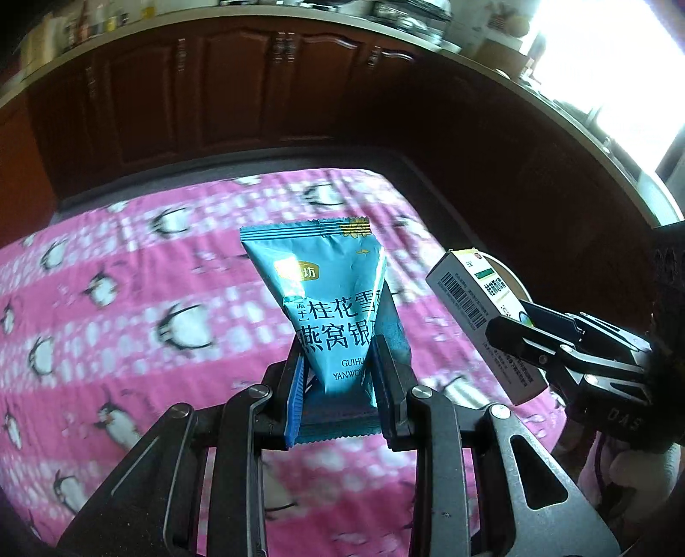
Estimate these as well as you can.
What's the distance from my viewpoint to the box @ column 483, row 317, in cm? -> 13.9 cm
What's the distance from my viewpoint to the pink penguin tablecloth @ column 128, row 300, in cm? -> 19.3 cm
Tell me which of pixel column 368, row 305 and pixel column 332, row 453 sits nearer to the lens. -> Pixel column 368, row 305
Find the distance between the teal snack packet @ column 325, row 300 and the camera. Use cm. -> 11.8 cm
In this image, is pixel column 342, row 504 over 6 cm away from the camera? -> Yes
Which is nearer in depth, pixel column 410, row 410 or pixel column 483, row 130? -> Pixel column 410, row 410
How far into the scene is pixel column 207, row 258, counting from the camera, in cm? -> 24.1 cm
